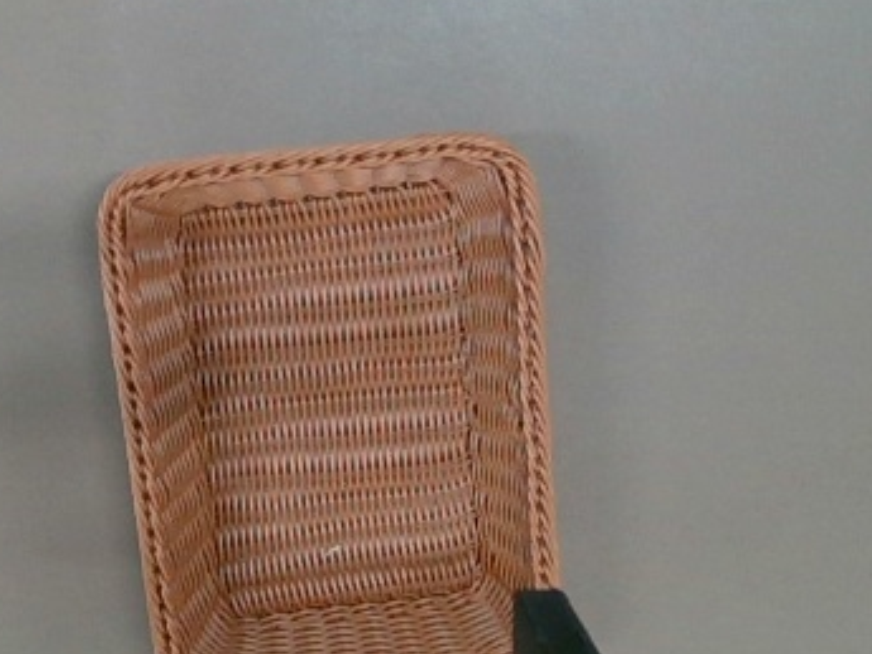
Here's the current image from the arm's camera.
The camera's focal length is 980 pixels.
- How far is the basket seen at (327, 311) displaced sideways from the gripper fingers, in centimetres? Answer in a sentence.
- Lining my fingers up with the basket seen at (327, 311) takes a sideways move of 3.7 cm to the right.
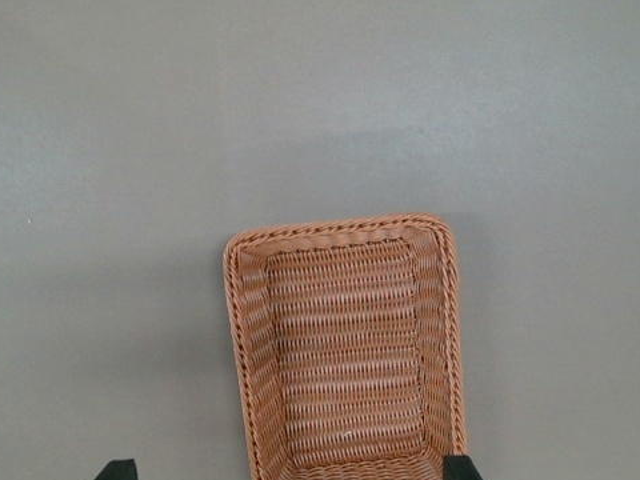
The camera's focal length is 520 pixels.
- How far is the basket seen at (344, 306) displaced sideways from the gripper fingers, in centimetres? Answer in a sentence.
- Lining my fingers up with the basket seen at (344, 306) takes a sideways move of 3.7 cm to the right.
